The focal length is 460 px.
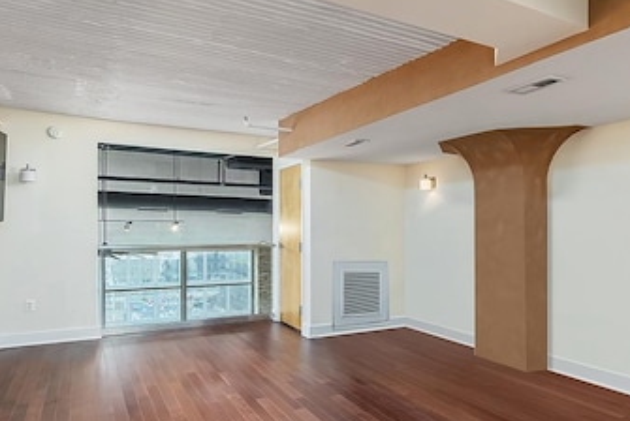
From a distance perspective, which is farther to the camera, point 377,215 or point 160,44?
point 377,215

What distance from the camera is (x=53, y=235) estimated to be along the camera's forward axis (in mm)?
5720

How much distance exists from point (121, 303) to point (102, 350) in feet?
4.40

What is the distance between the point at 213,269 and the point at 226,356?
8.00ft

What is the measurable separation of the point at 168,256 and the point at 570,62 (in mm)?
5801

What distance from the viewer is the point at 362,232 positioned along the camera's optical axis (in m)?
6.30

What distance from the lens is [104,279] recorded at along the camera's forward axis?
21.1 ft

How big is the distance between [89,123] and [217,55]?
3.08 metres

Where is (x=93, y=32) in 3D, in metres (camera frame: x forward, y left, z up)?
(3.28, 1.40, 1.11)

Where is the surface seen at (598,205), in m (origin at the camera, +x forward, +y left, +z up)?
(3.94, -2.56, 0.03)

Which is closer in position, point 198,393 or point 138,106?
point 198,393

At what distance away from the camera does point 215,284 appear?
7.18 m

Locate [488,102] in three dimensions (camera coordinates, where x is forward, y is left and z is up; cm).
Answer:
(333, -127, 76)

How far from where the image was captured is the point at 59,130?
578 centimetres

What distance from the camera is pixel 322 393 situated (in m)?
3.72

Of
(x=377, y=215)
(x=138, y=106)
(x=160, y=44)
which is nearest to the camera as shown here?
(x=160, y=44)

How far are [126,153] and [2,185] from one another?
2391mm

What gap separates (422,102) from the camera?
3.43 meters

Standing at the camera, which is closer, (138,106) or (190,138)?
(138,106)

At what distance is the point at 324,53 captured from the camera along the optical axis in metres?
3.48

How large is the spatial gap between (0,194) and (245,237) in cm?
349

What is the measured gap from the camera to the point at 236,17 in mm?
2956

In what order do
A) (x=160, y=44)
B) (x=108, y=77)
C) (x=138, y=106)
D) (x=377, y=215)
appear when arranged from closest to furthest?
(x=160, y=44) → (x=108, y=77) → (x=138, y=106) → (x=377, y=215)
